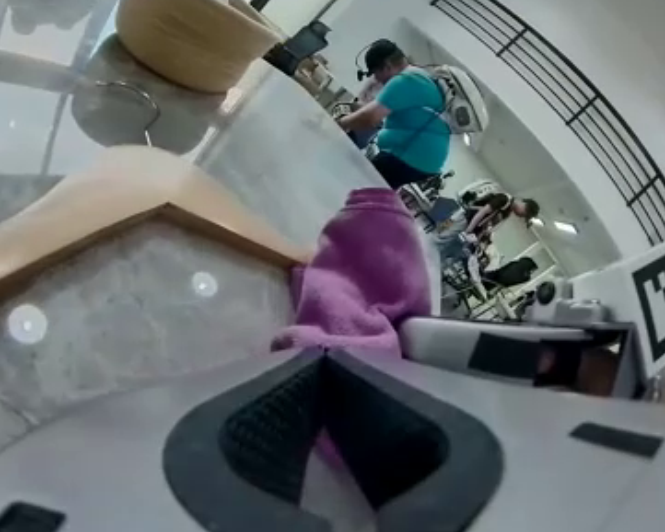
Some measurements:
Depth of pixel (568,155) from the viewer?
Maybe 323.3 centimeters.
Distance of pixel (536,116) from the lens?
Estimated at 325.2 centimeters.
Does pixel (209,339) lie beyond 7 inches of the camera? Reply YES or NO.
NO
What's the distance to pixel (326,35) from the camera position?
The camera is 314.3 centimeters from pixel (326,35).
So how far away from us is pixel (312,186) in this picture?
About 31.7 centimeters.
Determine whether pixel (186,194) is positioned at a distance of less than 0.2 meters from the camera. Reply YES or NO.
YES
